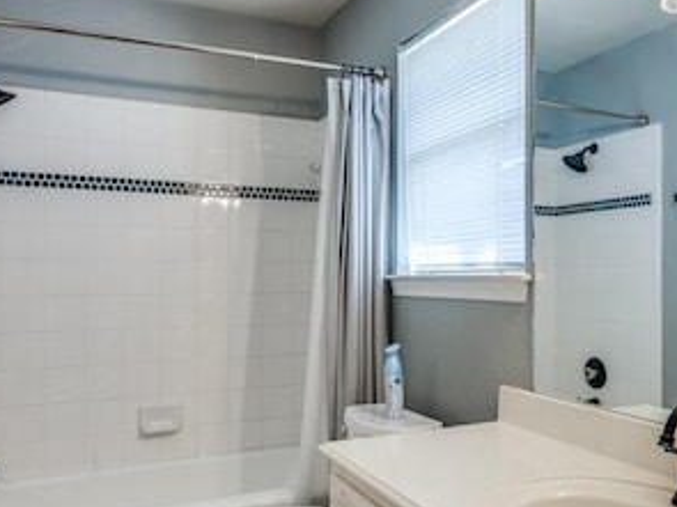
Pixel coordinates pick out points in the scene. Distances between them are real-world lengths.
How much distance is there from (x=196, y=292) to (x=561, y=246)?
6.48 feet

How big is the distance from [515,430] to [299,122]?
7.07 ft

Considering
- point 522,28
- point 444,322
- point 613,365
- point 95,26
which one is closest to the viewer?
point 613,365

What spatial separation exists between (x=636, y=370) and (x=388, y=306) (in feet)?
4.05

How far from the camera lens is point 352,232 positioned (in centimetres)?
247

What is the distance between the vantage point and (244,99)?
3304 millimetres

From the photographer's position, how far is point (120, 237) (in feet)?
10.0

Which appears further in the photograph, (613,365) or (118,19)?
(118,19)

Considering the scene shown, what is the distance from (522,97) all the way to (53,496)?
2481 millimetres

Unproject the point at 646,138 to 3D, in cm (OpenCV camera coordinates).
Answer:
(70, -26, 139)

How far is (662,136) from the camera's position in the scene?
1352 mm

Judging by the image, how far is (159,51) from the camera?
3189 mm

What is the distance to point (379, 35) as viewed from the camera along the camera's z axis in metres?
2.73

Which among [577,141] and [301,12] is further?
[301,12]

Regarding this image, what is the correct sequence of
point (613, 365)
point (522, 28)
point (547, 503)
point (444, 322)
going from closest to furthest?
point (547, 503)
point (613, 365)
point (522, 28)
point (444, 322)

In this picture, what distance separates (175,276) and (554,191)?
78.3 inches

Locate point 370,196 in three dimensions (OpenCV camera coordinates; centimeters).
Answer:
(14, -21, 250)

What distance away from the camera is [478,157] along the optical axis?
202 centimetres

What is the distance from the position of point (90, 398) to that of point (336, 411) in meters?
1.21

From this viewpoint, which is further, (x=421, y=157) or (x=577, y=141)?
(x=421, y=157)

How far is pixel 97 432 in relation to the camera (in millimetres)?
2955

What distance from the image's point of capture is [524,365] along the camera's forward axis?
175cm

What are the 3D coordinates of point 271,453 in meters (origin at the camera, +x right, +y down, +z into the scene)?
(-0.31, 1.00, 3.16)
